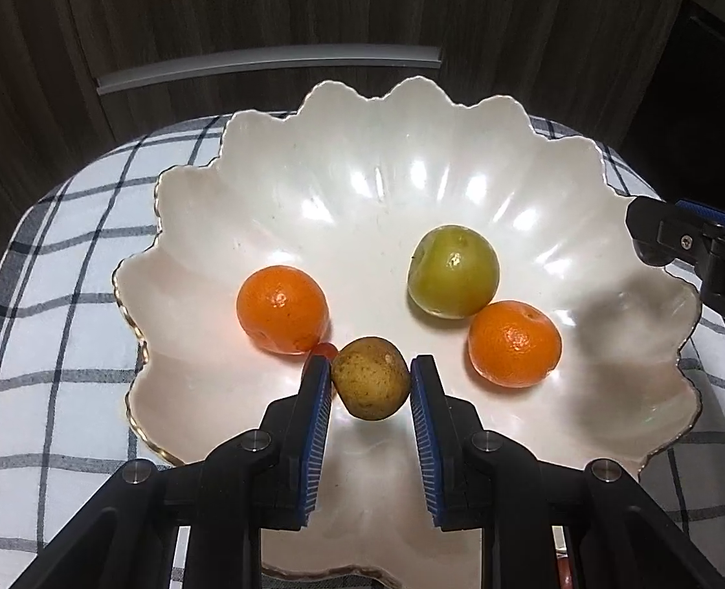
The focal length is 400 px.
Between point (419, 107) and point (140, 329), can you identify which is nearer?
point (140, 329)

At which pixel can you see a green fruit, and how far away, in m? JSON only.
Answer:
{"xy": [453, 270], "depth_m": 0.182}

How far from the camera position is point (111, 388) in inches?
7.33

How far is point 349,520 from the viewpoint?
0.14 metres

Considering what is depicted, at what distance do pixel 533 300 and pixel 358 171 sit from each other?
0.449ft

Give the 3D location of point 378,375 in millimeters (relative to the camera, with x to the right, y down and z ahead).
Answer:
(4, 23, 112)

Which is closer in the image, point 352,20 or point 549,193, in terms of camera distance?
point 549,193

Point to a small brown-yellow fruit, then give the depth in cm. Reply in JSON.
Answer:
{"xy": [370, 377], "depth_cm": 11.1}

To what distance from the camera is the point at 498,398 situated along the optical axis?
191mm

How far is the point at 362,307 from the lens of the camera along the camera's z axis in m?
0.22

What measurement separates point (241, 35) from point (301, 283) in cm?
50.2

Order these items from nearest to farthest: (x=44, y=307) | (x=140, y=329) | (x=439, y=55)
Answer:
(x=140, y=329)
(x=44, y=307)
(x=439, y=55)

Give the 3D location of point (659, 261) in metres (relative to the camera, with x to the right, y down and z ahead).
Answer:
(0.127, -0.012, 0.136)

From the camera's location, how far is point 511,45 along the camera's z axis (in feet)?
1.67

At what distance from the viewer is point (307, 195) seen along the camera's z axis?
24.3 cm

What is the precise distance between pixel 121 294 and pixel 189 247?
0.05 meters

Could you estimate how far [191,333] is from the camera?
174mm

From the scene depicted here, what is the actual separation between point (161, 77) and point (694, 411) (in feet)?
2.37

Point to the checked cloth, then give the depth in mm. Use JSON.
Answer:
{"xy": [51, 343], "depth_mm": 194}

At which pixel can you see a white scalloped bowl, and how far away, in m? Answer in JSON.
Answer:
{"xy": [375, 175], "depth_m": 0.254}

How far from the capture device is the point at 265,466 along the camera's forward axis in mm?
73
